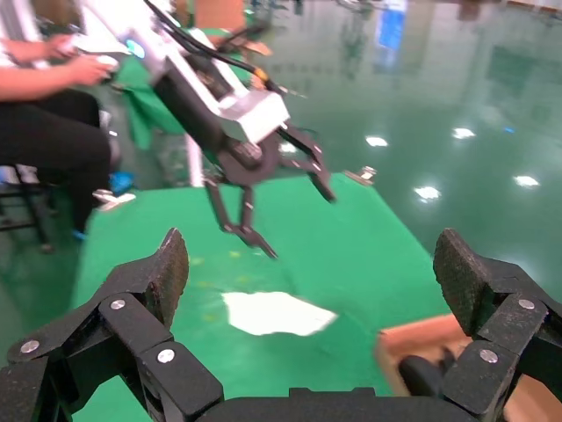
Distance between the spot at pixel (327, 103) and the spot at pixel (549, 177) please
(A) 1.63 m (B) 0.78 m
(A)
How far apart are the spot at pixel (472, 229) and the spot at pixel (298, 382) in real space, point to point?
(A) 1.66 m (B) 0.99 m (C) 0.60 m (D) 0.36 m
(A)
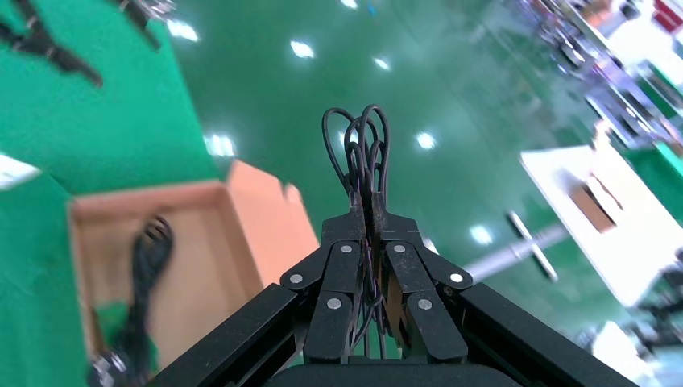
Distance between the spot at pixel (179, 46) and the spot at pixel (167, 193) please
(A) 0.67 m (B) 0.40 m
(B)
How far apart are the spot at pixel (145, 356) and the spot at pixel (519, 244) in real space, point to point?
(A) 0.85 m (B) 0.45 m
(A)
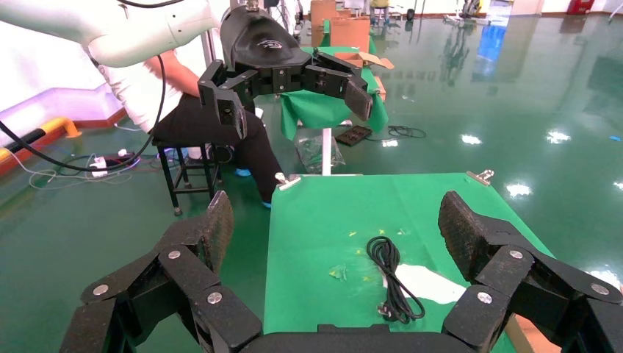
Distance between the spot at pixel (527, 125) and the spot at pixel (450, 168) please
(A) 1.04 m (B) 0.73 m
(A)
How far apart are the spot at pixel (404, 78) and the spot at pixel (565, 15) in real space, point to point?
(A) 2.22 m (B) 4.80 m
(B)
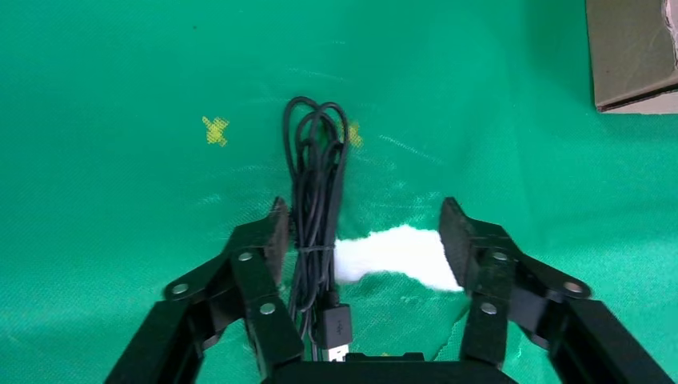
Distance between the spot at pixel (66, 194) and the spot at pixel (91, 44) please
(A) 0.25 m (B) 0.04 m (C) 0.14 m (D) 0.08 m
(D)
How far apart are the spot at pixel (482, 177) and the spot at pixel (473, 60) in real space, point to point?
0.07 m
